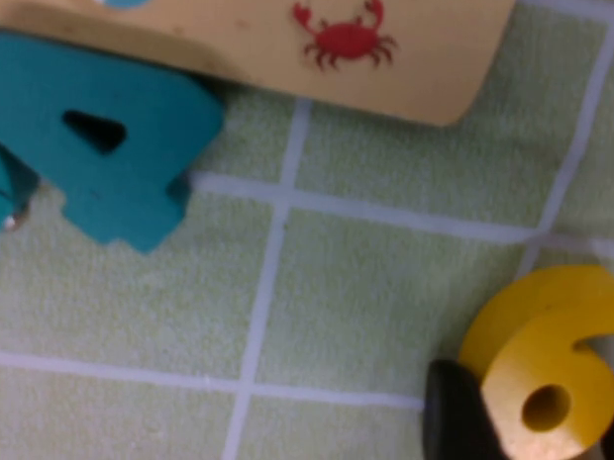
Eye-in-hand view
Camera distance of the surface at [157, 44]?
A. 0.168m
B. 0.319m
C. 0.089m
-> C
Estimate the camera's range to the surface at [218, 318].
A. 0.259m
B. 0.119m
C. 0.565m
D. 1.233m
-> B
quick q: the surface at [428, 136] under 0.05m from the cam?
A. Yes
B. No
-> B
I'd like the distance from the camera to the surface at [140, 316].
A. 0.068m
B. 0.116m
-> B
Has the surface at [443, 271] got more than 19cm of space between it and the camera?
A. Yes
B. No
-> B
